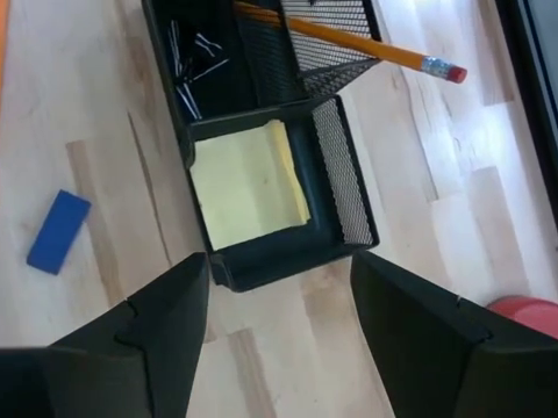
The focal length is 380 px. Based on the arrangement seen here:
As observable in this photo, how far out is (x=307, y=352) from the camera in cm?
28.3

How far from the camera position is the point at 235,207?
10.53 inches

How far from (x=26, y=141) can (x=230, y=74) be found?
0.142 m

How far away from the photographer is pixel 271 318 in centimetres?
27.5

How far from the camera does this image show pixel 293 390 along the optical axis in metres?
0.277

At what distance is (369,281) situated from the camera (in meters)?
0.095

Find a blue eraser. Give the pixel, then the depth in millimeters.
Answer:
(58, 230), 224 millimeters

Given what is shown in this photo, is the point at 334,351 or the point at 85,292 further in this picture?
the point at 334,351

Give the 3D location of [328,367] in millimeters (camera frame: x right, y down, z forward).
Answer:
(37, 120, 288)

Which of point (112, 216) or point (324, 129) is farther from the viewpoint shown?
point (324, 129)

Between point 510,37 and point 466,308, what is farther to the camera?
point 510,37

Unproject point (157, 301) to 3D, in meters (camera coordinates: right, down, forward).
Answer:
(-0.024, 0.018, 0.072)

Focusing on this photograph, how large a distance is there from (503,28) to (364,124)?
0.189 m

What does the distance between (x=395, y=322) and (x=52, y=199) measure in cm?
22.6

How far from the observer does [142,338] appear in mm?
59

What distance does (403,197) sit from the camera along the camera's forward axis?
0.323 meters

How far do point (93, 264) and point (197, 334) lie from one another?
0.179m

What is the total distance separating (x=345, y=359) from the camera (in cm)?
29.4
